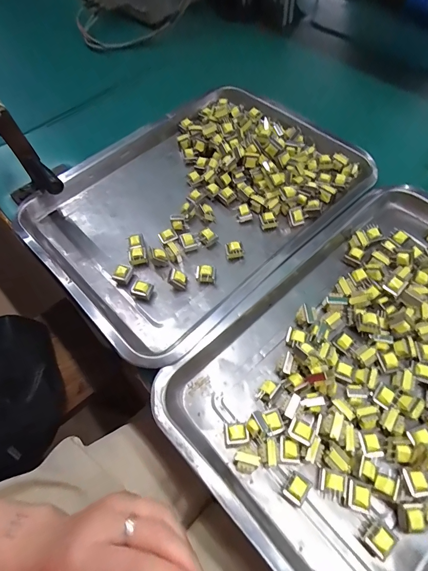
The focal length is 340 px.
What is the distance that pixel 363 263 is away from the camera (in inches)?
13.97

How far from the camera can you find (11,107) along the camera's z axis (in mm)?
489

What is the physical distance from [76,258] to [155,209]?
116 millimetres

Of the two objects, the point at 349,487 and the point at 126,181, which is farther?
the point at 126,181

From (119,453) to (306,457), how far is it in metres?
0.284

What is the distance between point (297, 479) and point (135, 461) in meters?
0.262

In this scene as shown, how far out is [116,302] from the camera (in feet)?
1.182

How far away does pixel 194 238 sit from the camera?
14.99 inches

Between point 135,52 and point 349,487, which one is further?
point 135,52

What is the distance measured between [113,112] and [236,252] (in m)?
0.440

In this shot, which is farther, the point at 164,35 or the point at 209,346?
the point at 164,35

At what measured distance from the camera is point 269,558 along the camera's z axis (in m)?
0.230

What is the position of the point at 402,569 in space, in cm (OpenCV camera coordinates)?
(13.5, 20.4, 24.1)

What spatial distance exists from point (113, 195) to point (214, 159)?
0.137 metres

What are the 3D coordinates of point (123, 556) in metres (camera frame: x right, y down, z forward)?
(-0.057, 0.169, 0.210)

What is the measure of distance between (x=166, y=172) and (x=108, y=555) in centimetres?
39.7

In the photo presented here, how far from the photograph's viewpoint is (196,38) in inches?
25.44

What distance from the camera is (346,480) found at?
0.259m

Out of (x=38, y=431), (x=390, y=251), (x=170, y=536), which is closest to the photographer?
(x=170, y=536)

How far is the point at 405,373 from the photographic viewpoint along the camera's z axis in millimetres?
295

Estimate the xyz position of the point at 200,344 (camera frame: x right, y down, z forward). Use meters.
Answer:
(-0.013, 0.055, 0.312)

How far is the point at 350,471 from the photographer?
0.854 ft

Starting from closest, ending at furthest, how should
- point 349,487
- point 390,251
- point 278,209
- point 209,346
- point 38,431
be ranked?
1. point 349,487
2. point 209,346
3. point 390,251
4. point 278,209
5. point 38,431
